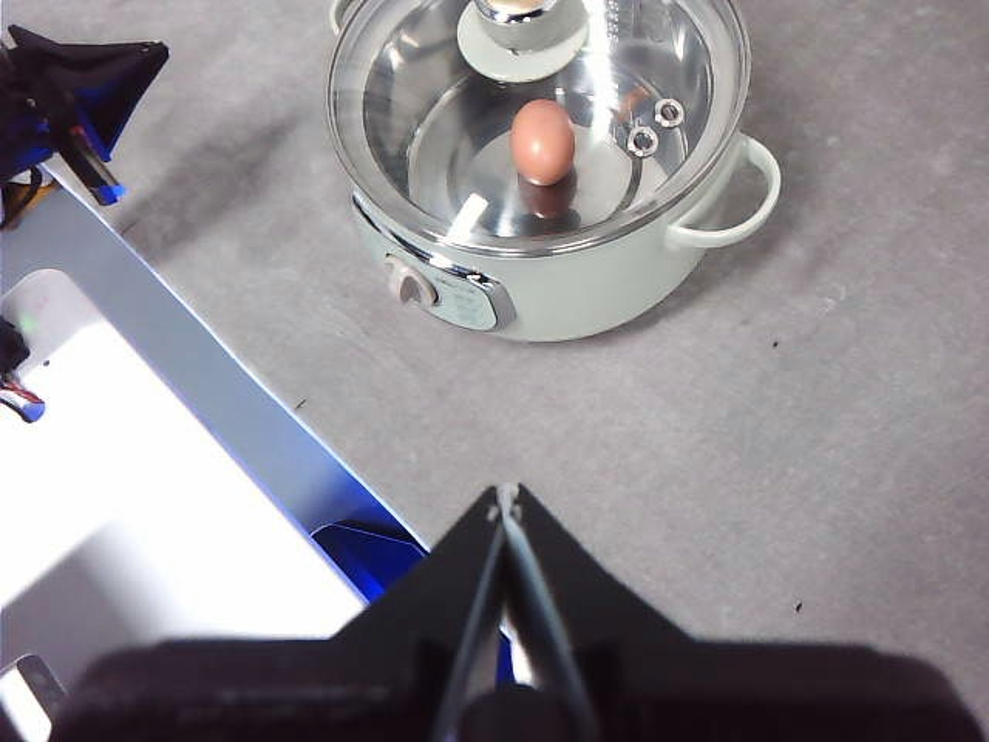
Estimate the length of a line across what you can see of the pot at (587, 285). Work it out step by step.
Physical size ~ 23.7 cm
Edges: (346, 171), (781, 171)
Apparent size = 781 - 346 = 435 px
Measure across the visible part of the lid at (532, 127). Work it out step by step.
Physical size ~ 22.8 cm
Edges: (331, 127), (734, 127)
Apparent size = 734 - 331 = 403 px
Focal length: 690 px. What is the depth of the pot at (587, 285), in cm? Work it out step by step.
Depth = focal length * physical size / apparent size = 690 * 23.7 / 435 = 37.6 cm
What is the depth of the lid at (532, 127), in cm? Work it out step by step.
Depth = focal length * physical size / apparent size = 690 * 22.8 / 403 = 39.0 cm
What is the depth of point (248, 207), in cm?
55.9
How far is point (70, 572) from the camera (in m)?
0.46
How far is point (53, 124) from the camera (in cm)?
43.8
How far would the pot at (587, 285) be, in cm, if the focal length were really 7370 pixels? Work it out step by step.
Depth = focal length * physical size / apparent size = 7370 * 23.7 / 435 = 401.5 cm
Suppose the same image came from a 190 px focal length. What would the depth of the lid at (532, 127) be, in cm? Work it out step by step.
Depth = focal length * physical size / apparent size = 190 * 22.8 / 403 = 10.7 cm
